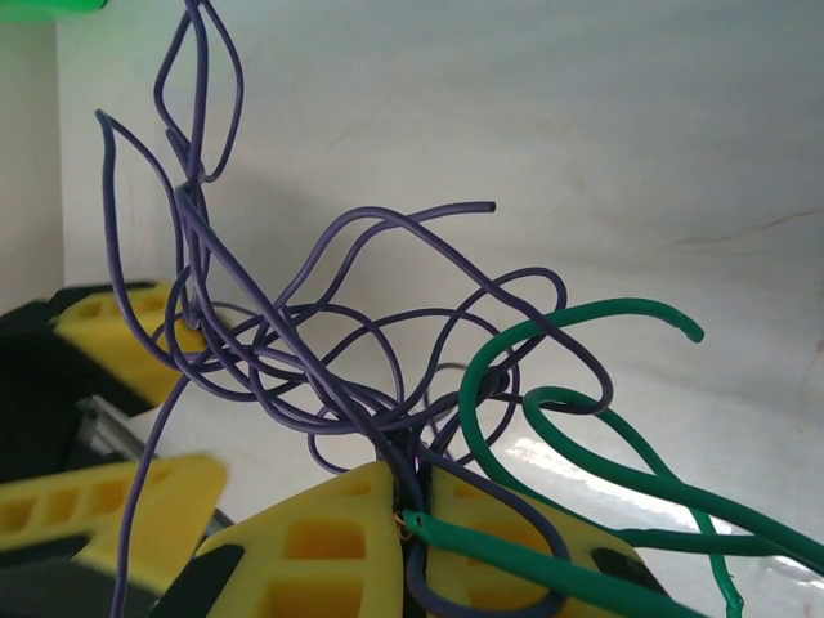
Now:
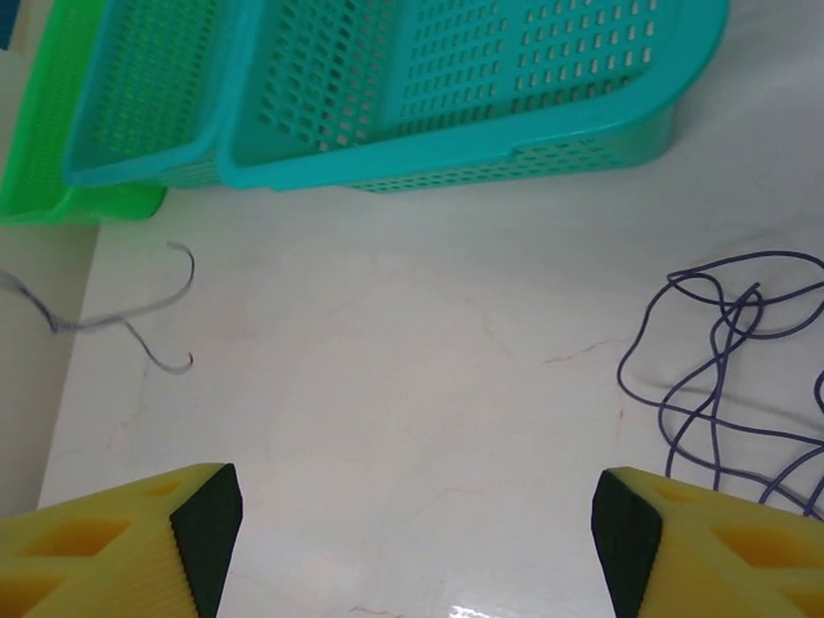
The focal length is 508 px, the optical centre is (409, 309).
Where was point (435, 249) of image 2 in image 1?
[491, 35]
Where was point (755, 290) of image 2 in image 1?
out of view
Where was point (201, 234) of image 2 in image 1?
[164, 31]
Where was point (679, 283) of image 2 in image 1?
out of view
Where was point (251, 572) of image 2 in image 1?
[265, 461]
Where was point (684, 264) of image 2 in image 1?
out of view
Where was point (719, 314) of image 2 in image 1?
out of view
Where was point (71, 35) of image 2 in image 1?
out of view
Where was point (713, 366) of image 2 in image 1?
out of view
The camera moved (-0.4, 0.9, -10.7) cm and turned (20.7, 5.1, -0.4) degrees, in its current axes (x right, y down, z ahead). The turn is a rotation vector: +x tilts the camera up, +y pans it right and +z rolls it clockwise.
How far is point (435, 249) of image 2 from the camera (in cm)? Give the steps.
Match in image 1: (491, 35)
Lens distortion: small
With the camera's turn undone = (491, 35) rotated by (-20.7, -5.1, 0.4) degrees = (439, 243)
Parallax in y = 243 - 249 = -6 px, too small to triangulate
Estimated depth ≈ 32.0 cm
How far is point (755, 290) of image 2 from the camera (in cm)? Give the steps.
Match in image 1: out of view, so can't triangulate
Estimated depth ≈ 21.3 cm
